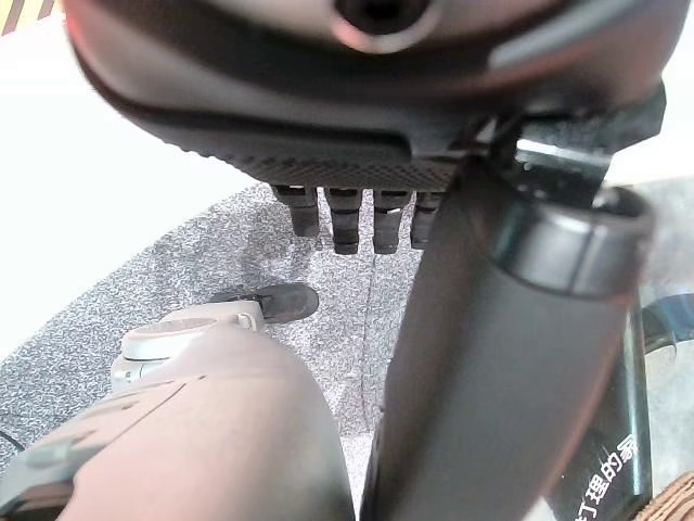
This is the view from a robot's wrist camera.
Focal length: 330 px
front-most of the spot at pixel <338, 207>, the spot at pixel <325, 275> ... The spot at pixel <338, 207>.
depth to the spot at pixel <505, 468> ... 0.062 m.
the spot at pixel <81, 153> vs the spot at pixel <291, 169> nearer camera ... The spot at pixel <291, 169>.
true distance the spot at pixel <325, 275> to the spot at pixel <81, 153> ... 0.428 m.
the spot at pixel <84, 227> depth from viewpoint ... 0.513 m.
